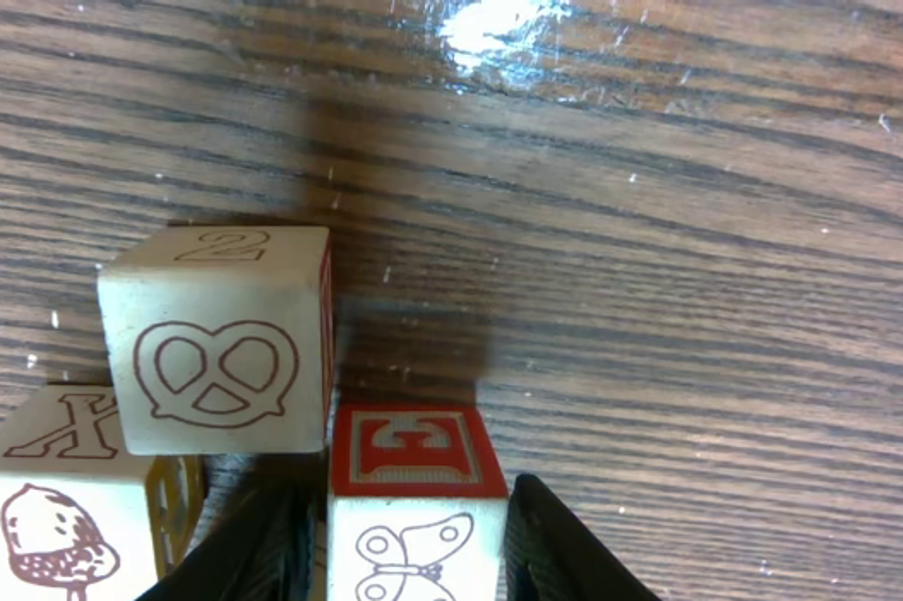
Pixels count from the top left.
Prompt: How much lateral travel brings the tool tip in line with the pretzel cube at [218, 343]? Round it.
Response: 2 cm left

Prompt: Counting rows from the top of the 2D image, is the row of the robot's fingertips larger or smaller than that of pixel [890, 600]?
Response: smaller

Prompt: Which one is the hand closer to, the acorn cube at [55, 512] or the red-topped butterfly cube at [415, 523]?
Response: the red-topped butterfly cube

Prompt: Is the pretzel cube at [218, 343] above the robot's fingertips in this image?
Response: yes

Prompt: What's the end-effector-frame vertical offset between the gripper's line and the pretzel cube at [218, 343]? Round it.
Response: 3 cm up

